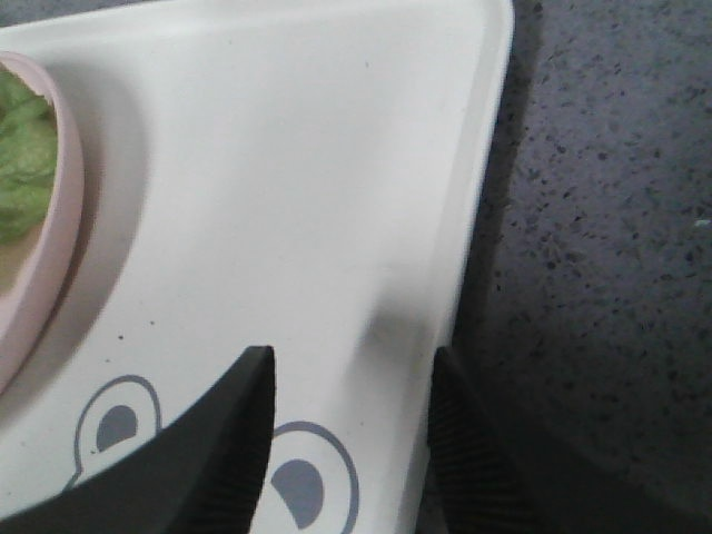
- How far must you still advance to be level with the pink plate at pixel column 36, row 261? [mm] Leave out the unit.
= 70
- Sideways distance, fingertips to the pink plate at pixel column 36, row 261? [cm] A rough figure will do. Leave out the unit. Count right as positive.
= -11
